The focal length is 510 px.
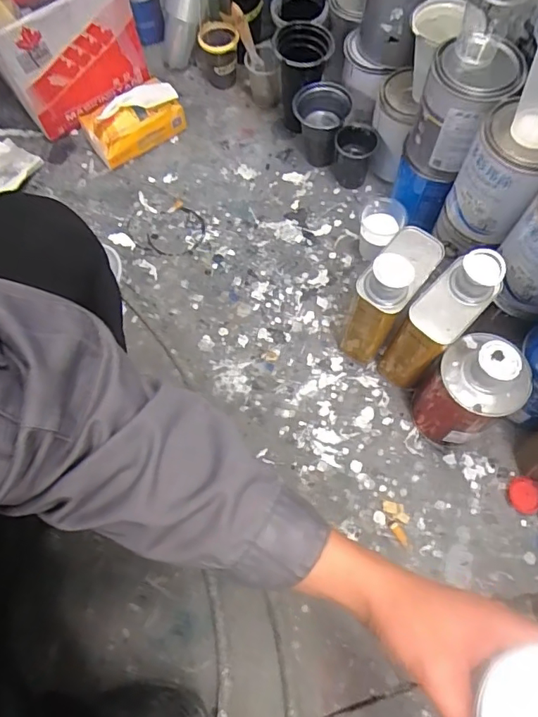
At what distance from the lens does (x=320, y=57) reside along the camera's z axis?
814mm

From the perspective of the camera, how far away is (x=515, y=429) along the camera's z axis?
2.291ft

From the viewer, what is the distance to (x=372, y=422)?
710mm

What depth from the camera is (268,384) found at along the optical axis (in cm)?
73.8

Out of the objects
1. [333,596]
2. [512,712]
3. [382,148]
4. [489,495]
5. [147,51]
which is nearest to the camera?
[512,712]

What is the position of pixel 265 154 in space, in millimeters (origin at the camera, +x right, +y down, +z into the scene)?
(-6, -364, 906)

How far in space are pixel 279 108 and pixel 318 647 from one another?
0.86 metres

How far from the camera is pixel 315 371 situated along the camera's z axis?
2.431 ft

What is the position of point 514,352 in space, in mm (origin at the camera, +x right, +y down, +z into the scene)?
(266, -6, 549)

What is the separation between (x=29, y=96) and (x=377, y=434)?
77.9 centimetres

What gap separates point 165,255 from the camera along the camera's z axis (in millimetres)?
828

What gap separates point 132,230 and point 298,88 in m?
0.37

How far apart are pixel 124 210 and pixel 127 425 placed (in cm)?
62.6

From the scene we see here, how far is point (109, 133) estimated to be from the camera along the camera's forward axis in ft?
2.83

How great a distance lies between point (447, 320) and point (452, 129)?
0.25 m

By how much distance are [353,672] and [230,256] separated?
60.3 centimetres

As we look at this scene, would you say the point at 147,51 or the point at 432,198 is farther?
the point at 147,51

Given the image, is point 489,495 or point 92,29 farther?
point 92,29

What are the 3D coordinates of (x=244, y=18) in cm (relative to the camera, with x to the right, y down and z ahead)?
(-4.2, -56.7, 84.6)

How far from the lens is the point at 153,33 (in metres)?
0.99

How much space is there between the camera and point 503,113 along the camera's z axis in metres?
0.57

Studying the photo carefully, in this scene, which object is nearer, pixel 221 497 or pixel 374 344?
pixel 221 497

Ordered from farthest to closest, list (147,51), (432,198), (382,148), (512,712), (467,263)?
(147,51)
(382,148)
(432,198)
(467,263)
(512,712)
